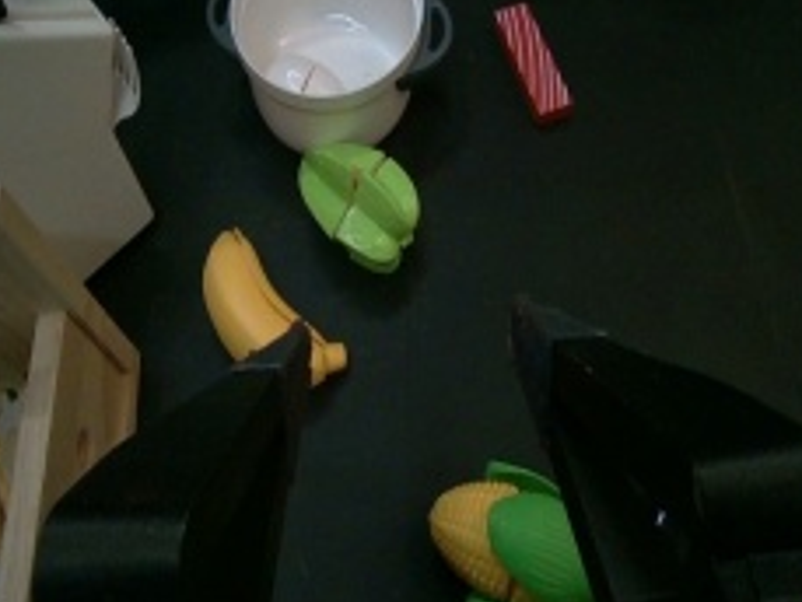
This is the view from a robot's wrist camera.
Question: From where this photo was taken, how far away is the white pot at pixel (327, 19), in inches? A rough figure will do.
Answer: 16 in.

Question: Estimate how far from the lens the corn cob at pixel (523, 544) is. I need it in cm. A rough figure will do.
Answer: 24 cm.

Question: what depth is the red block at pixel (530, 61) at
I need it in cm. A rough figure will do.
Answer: 39 cm.

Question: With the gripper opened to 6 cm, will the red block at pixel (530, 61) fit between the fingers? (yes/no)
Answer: Yes.

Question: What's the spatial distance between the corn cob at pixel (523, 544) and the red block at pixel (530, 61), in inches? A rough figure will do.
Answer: 10 in.

